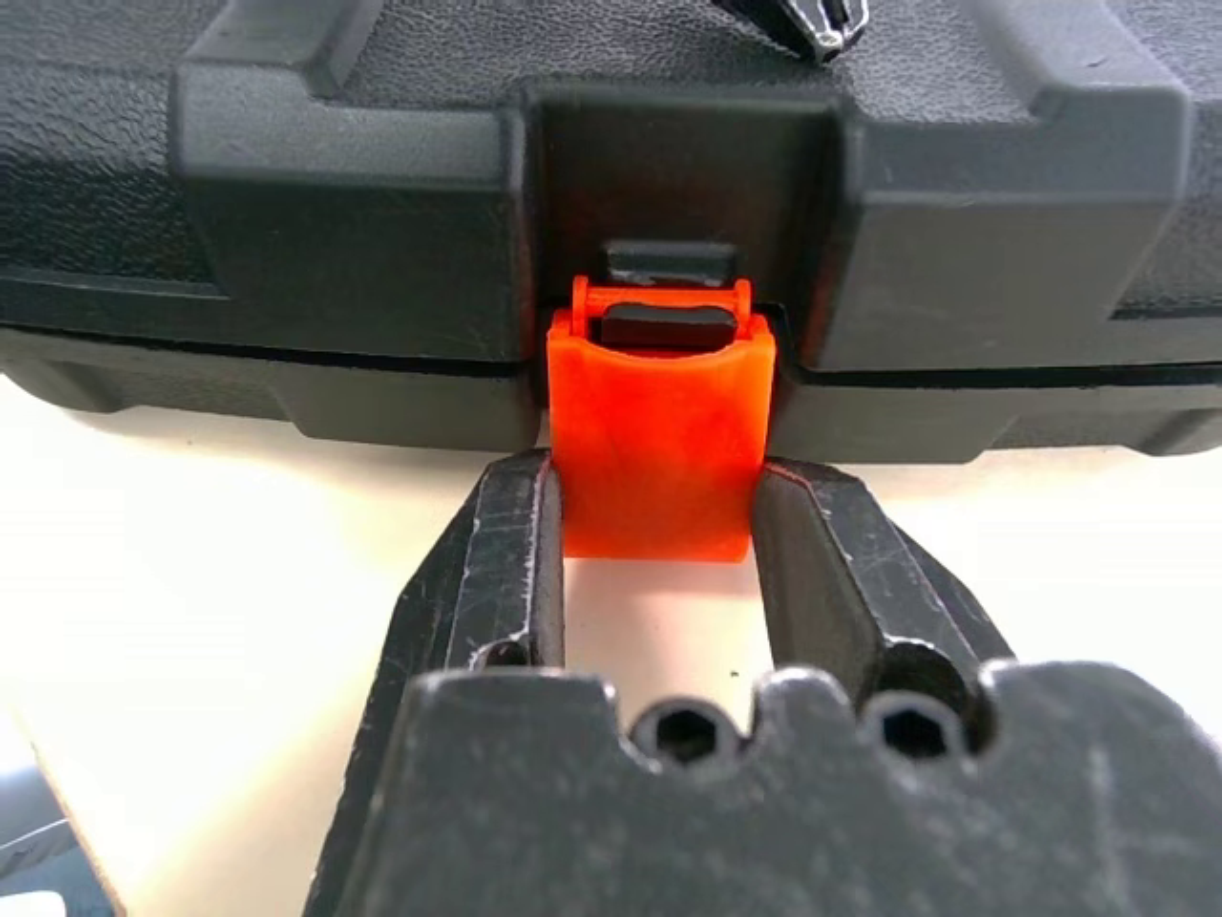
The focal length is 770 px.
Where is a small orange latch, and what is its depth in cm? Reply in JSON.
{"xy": [655, 449], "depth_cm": 9.8}
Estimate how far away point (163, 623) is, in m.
0.118
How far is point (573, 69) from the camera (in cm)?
8.4
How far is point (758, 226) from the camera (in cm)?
8.9
